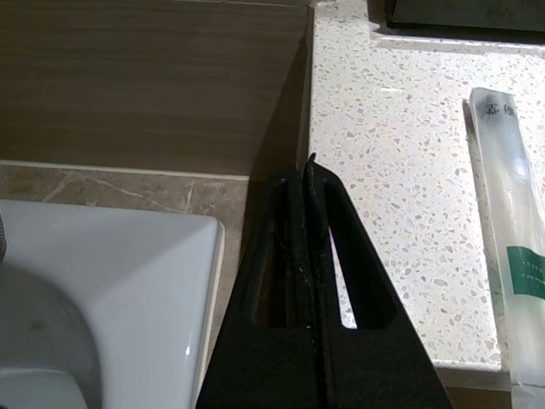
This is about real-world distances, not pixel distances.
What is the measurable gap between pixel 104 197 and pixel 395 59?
0.403 metres

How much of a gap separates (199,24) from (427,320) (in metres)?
0.336

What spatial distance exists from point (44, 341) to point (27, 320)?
35mm

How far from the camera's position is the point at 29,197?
606mm

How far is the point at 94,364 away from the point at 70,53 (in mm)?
324

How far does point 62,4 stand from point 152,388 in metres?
0.372

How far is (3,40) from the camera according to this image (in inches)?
18.57

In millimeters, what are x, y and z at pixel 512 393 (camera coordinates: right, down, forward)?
(115, 91, 229)

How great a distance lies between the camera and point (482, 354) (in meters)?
0.241

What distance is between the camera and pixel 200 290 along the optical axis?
0.519m

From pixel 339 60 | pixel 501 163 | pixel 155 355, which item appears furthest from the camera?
pixel 155 355

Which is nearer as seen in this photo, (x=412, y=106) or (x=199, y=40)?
(x=412, y=106)

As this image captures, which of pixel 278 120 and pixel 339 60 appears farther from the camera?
pixel 278 120

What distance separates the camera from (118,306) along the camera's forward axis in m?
0.507

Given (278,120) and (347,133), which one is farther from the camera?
(278,120)

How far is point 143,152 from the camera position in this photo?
60.0 centimetres

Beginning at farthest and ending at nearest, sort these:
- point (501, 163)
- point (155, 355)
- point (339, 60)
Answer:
point (155, 355) → point (339, 60) → point (501, 163)

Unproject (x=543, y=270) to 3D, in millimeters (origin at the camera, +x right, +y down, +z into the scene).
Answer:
(148, 36, 262)

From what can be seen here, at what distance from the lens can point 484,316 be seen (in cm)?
25.4

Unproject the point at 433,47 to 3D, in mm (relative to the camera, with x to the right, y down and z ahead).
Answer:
(130, -127, 388)

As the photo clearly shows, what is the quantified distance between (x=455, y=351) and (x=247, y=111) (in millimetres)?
360

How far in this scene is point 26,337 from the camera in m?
0.585

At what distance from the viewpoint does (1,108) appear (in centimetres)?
55.1
